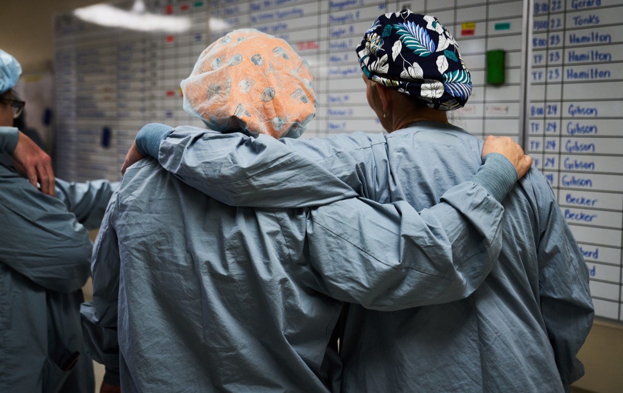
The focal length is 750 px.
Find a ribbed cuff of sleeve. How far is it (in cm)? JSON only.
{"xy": [496, 175], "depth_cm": 145.7}
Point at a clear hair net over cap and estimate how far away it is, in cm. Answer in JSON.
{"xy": [251, 86], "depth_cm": 153.1}
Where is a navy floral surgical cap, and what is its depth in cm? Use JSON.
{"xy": [416, 60], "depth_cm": 150.5}
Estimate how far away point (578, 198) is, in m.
2.098
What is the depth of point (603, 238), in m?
2.043
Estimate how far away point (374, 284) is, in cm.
138.6
